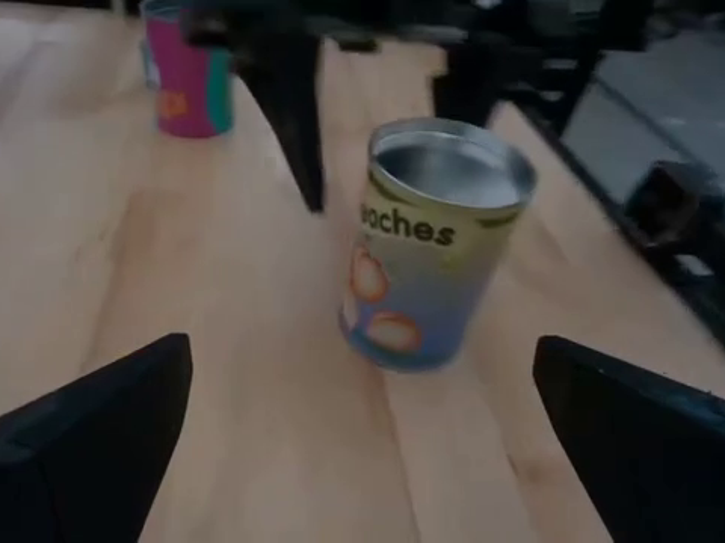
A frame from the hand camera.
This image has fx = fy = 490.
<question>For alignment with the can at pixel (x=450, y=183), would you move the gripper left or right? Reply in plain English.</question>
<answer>Right!</answer>
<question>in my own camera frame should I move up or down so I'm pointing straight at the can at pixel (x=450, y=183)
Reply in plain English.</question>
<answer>Head up to aim at the can at pixel (x=450, y=183).</answer>
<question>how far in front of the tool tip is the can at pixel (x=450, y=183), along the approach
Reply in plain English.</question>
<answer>0.092 m forward.</answer>
